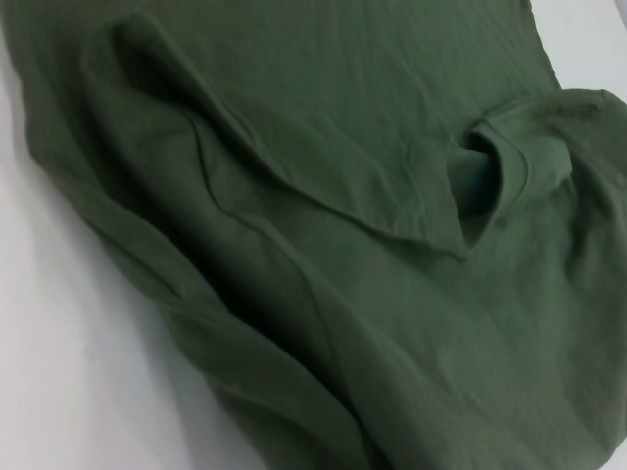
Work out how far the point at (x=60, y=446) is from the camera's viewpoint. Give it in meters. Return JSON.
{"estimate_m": 0.172}

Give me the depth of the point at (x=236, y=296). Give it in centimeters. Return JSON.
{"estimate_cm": 23.2}

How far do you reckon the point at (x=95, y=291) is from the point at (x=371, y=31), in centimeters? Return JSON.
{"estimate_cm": 25.1}

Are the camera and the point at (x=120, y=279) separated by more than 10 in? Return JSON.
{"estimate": false}

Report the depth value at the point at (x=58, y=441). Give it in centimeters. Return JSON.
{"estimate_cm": 17.3}

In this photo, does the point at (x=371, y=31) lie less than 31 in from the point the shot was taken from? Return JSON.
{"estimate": true}

